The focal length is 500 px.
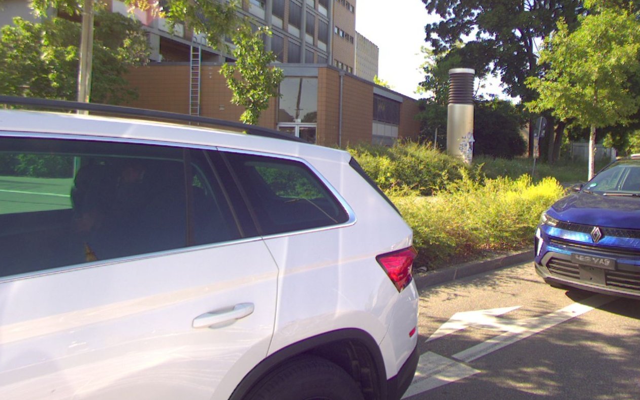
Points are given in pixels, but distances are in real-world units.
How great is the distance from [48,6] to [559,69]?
34.9ft

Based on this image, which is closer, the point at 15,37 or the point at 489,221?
the point at 489,221

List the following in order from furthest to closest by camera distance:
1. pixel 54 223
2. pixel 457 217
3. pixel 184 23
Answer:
pixel 457 217
pixel 184 23
pixel 54 223

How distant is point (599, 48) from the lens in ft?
35.0

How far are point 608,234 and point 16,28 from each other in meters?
22.5

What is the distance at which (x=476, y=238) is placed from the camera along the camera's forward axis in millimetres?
7334

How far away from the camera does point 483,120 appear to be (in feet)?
130

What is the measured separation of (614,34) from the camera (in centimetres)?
1047

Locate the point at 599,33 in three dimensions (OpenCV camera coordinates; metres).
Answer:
(6.19, -3.53, 10.57)

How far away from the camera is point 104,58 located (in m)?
20.8

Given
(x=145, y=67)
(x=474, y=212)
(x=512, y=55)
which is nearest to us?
(x=474, y=212)

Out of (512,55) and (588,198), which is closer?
(588,198)

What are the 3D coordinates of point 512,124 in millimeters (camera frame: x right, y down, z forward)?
(16127, -6050, 40855)

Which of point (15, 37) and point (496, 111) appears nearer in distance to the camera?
point (15, 37)

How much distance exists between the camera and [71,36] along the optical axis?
20.7m

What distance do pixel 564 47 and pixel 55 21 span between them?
9.90 meters

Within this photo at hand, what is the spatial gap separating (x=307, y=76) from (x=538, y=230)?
1902 cm

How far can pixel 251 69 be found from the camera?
56.7 feet

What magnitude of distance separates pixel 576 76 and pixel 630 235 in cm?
785

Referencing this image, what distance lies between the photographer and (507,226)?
25.3 ft

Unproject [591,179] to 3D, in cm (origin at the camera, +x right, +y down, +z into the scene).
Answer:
(339, -25, 609)

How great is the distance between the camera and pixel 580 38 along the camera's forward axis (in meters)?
10.6

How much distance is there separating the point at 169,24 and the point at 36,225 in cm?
281
